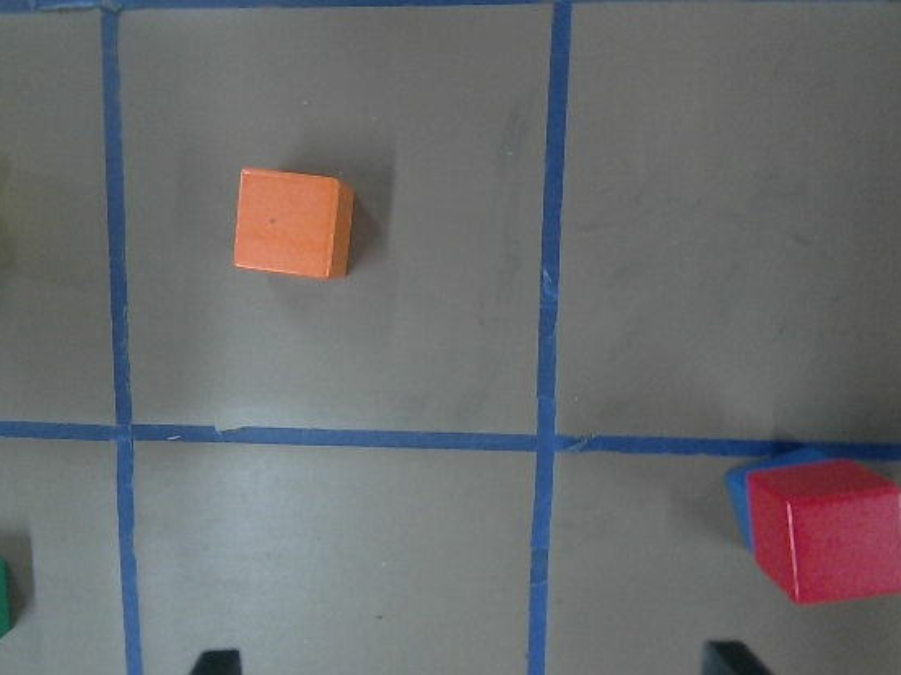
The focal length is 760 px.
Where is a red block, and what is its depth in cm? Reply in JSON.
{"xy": [825, 519], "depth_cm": 32.7}
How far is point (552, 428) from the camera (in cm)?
42.4
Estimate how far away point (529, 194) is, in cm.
40.5
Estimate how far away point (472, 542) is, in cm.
43.8
